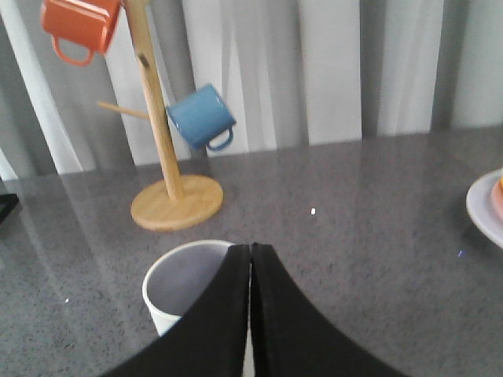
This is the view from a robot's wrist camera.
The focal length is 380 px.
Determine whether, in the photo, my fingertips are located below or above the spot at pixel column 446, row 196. In the photo, the fingertips are below the spot at pixel column 446, row 196.
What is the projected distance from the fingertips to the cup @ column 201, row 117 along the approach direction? It's 37.2 cm.
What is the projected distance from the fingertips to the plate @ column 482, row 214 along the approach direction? It's 27.1 cm.
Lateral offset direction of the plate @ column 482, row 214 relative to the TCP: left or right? Hmm, right.
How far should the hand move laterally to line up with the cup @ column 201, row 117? 6.0 cm to the left, roughly.
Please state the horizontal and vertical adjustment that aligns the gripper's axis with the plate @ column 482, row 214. Go 24.6 cm to the right and 10.7 cm down.
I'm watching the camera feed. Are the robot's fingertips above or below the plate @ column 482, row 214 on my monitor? In the image, the robot's fingertips are below the plate @ column 482, row 214.
